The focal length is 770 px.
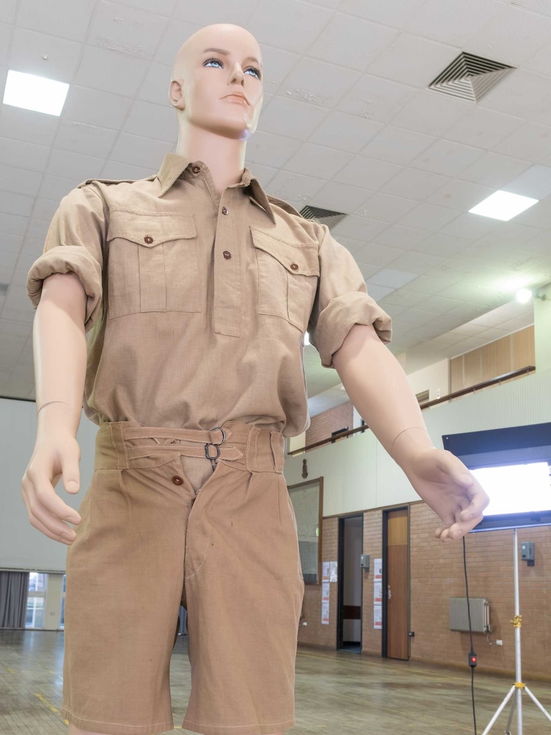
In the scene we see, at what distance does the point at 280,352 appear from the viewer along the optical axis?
3.84 ft

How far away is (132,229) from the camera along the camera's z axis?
3.92 ft

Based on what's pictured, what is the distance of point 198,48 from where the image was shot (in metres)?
1.39

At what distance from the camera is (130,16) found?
18.8 feet

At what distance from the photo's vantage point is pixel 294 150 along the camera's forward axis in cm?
750

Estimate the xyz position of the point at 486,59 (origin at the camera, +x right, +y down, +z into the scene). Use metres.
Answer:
(1.67, -2.44, 6.11)

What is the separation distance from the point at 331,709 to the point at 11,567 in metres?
10.7

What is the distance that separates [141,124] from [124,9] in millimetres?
1506

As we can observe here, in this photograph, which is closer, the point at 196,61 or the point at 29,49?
the point at 196,61

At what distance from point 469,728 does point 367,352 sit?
4.98 m

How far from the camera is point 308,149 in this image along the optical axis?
24.5ft

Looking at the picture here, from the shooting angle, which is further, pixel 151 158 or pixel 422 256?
pixel 422 256

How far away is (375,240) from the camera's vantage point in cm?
944

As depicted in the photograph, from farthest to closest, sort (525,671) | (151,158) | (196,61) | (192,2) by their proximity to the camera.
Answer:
(525,671) → (151,158) → (192,2) → (196,61)

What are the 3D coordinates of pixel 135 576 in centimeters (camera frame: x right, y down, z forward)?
(-19, 28, 103)

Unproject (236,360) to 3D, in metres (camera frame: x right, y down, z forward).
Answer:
(-0.06, -0.01, 1.14)

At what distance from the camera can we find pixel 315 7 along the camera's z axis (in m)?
5.62

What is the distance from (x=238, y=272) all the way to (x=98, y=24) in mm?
5390

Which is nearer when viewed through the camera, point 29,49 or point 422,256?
point 29,49

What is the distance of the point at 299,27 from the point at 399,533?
28.6ft

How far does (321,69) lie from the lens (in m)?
6.30

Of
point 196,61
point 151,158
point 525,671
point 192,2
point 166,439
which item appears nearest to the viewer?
point 166,439

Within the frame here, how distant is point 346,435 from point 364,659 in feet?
14.1
